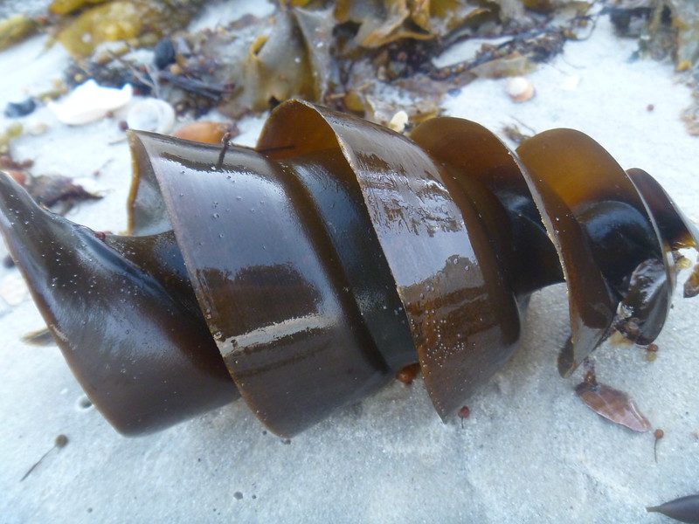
The white seashell at (90,103) — depth? I need it in cm. Just the number. 34.4
What is the direct line distance between the white seashell at (90,103) and the brown seaweed debris at (612,403)? I need it in cm. Just the number. 26.7
Give an estimate of the overall length of the white seashell at (90,103). I need it in cm. Just the number. 4.0
Need the brown seaweed debris at (612,403)'s length. I need it in cm. Just the number. 3.0
